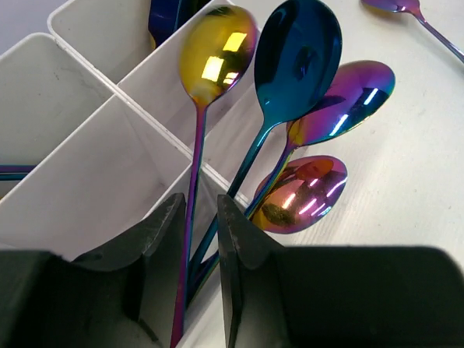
If a sensor reports each object's distance from the lens in meters, which reading would be higher, the blue spoon at (298, 51) or the purple spoon at (390, 1)?
Answer:
the purple spoon
Moving the center of a region of interest from the purple spoon at (390, 1) over to the blue spoon at (298, 51), is the horizontal move to the right or left?
Answer:
left
Suppose the picture were reflected as in a mirror. Where would the purple spoon at (390, 1) sit relative to the gripper, right or left?
Answer:
left
